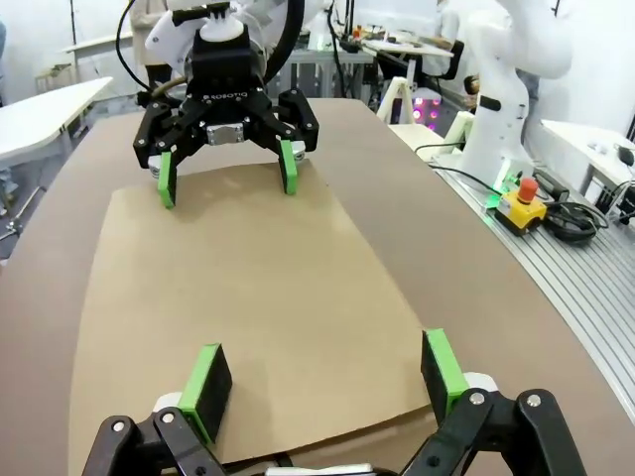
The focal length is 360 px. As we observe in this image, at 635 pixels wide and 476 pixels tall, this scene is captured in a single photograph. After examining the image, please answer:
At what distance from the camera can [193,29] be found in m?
0.280

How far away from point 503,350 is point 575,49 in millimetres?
2777

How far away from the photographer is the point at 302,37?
2.162m

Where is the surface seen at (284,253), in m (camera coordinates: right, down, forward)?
(-0.021, 0.006, 0.222)

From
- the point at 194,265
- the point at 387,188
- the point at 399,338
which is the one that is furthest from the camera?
the point at 387,188

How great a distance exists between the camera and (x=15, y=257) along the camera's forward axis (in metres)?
0.314

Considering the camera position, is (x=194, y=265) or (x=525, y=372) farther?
(x=525, y=372)

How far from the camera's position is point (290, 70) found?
2206mm

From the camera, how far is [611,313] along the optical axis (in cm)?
48.0

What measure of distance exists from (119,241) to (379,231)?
269 millimetres

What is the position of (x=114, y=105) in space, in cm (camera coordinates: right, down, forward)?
(-214.5, -145.5, 319.1)

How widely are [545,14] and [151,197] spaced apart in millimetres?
682

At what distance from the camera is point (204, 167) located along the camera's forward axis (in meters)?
0.490

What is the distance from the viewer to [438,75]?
9.100ft

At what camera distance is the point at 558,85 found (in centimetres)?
210.3

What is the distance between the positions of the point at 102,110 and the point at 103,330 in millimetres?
3885

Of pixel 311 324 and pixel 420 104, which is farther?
pixel 420 104
